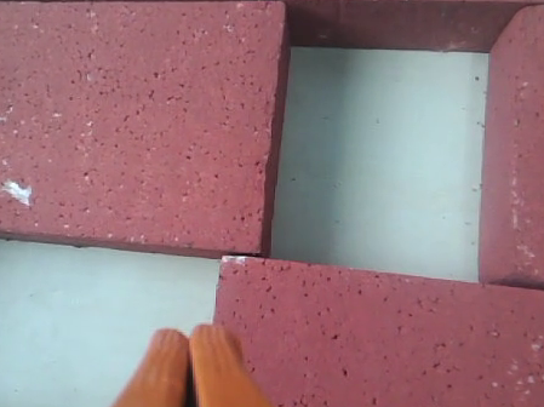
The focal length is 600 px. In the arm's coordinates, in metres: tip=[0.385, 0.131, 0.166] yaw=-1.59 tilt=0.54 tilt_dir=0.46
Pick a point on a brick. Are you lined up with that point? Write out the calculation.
Brick: at (106, 124)
Where the gripper would land: (272, 328)
Error right in the image: about -0.081 m
Error up in the image: about 0.093 m
Image right, in the arm's axes = (cos(yaw), sin(yaw)) = (cos(-1.59), sin(-1.59)) = (-0.019, -1.000)
Image up, in the arm's axes = (-sin(yaw), cos(yaw)) = (1.000, -0.019)
Move = error right * image right + error up * image up = -0.081 * (-0.019, -1.000) + 0.093 * (1.000, -0.019) = (0.095, 0.079) m
New position = tip + move = (0.385, 0.131) + (0.095, 0.079) = (0.480, 0.210) m
Distance to move = sqrt(0.095^2 + 0.079^2) = 0.124 m
Lined up (within 0.02 m)? 0.124 >= 0.02, so no
